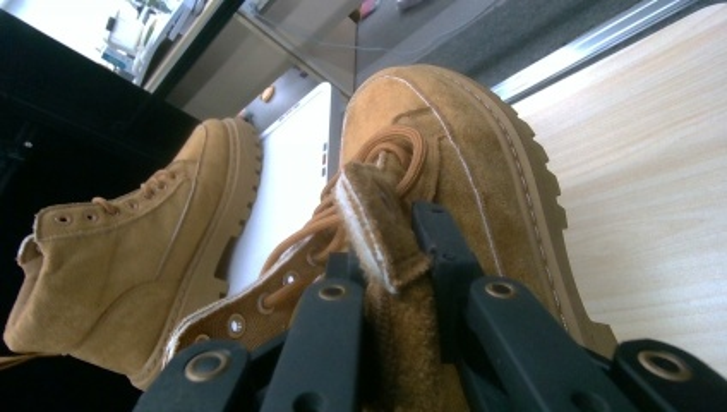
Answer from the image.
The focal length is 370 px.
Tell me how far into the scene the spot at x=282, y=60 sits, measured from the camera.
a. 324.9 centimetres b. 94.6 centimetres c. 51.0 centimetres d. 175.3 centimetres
d

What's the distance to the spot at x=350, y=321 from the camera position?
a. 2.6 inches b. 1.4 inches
a

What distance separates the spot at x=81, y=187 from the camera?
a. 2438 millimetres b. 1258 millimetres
b

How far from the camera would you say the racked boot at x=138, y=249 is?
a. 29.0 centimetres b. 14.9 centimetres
a

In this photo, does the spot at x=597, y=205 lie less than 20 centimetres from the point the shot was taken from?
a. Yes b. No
b

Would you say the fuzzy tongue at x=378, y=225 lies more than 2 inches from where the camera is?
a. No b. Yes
b

